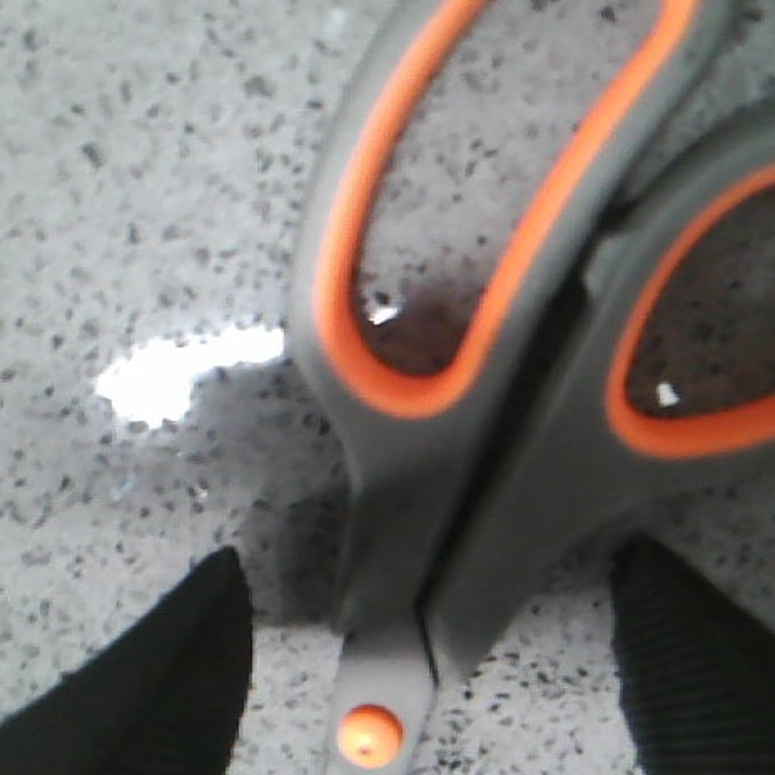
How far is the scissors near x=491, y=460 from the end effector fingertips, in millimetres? 24 mm.
